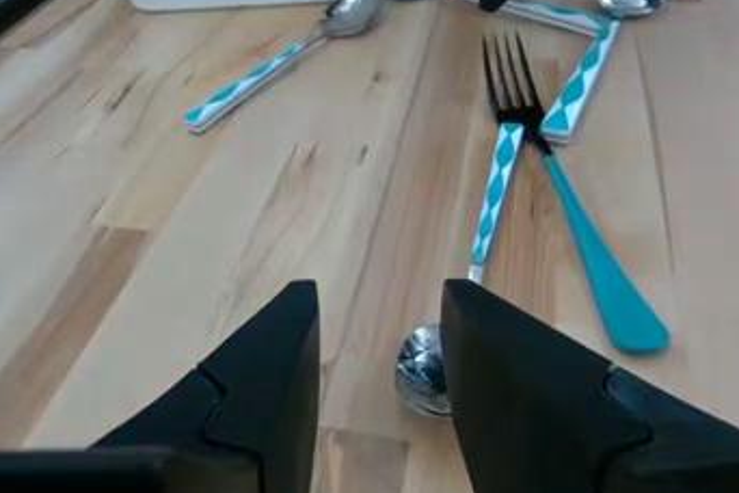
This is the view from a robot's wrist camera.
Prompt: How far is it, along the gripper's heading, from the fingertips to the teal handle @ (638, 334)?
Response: 0.118m.

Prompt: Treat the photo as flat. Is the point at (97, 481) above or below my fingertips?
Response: Below.

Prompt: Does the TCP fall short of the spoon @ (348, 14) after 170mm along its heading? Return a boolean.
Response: True

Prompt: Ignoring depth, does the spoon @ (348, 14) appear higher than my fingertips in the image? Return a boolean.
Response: True.

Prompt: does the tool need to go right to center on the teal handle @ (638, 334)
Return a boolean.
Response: True

